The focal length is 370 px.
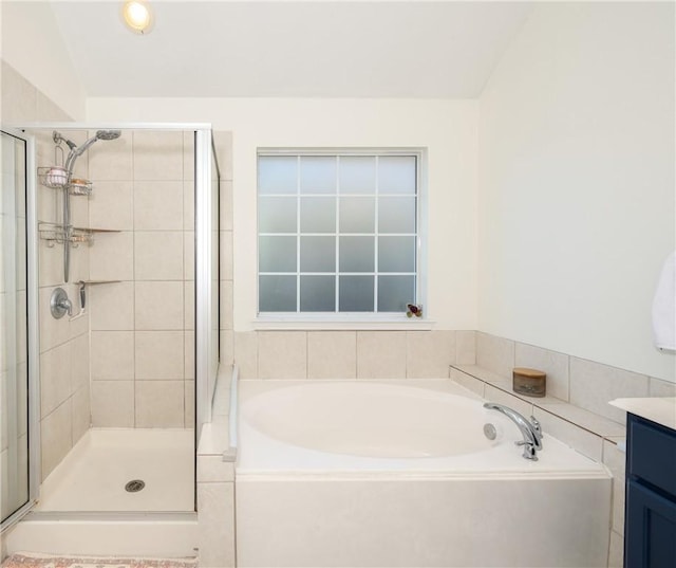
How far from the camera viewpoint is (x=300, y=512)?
3.99ft

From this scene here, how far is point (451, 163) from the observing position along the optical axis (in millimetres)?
2365

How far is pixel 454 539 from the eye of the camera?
122 cm

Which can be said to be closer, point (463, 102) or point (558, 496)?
point (558, 496)

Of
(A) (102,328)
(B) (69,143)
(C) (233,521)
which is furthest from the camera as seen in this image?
(A) (102,328)

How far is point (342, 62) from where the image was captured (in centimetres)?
212

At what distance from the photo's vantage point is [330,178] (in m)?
2.46

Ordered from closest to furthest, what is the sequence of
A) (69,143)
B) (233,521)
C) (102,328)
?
(233,521), (69,143), (102,328)

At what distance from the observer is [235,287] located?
2.31 meters

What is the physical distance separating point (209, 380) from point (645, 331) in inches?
66.7

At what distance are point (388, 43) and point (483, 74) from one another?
0.62 meters

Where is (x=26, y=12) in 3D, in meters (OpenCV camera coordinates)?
(-1.43, -1.25, 1.69)

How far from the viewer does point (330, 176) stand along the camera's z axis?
8.09 ft

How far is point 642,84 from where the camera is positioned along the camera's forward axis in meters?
1.31

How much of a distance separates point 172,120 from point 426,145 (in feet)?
5.24

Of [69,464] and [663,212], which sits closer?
[663,212]

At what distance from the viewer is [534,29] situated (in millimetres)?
1851

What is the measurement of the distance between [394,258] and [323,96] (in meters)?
1.12

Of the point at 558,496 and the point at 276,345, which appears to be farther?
the point at 276,345

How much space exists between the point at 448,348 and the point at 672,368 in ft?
4.08

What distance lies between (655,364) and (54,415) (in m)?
2.57

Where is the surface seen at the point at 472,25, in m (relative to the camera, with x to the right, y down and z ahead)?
(0.72, -1.38, 1.96)

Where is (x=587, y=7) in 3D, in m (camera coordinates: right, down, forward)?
(1.05, -1.16, 1.54)
